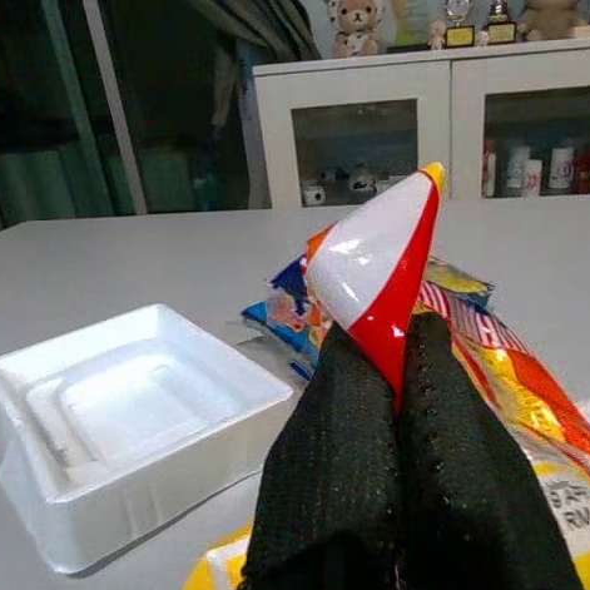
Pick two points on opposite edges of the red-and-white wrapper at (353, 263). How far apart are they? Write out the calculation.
Real span ≈ 1.9 cm
Edge pixels: (307, 253), (422, 278)
Span in the image = √((422 − 307)² + (278 − 253)²) = 118 px
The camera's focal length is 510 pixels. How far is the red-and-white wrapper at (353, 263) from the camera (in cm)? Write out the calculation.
Distance = focal length × real span ÷ span in the image = 510 × 1.9 ÷ 118 = 8.2 cm
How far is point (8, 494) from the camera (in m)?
0.22
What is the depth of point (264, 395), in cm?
22.7
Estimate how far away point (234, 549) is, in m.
0.16
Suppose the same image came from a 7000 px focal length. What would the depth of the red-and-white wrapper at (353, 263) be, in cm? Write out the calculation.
Distance = focal length × real span ÷ span in the image = 7000 × 1.9 ÷ 118 = 112.7 cm
